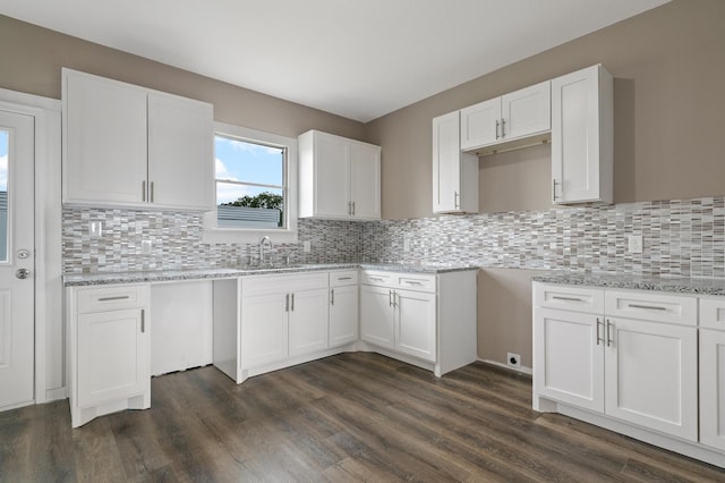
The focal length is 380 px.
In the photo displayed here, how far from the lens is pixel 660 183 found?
2.58 meters

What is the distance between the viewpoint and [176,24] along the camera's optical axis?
2.75 meters

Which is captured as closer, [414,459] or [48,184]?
[414,459]

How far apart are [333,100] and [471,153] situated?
166 centimetres

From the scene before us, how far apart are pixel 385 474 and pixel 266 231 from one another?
2705mm

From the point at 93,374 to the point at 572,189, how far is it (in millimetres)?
3504

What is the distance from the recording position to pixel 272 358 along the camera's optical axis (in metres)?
3.34

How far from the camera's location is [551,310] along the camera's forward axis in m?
2.53

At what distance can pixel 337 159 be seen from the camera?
14.0 feet

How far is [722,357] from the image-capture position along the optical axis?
191 centimetres

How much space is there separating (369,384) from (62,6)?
3.50 meters

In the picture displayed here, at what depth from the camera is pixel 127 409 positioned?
2.64m

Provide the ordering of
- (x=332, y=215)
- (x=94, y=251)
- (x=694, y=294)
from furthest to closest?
(x=332, y=215), (x=94, y=251), (x=694, y=294)

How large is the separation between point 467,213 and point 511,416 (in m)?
1.88

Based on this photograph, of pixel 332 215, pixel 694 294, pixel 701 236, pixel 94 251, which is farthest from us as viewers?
pixel 332 215

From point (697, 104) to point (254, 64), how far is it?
10.9 feet

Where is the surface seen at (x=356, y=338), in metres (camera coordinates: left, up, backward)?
(0.07, -1.03, -4.02)

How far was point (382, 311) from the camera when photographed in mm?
3775

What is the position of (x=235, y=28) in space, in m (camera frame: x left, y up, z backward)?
(0.95, 1.58, -2.82)

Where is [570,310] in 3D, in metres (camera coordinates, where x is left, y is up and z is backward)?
(-1.34, -0.44, -2.44)

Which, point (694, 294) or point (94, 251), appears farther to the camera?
point (94, 251)

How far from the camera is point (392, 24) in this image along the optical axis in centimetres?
279

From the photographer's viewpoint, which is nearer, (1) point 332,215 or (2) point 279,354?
(2) point 279,354
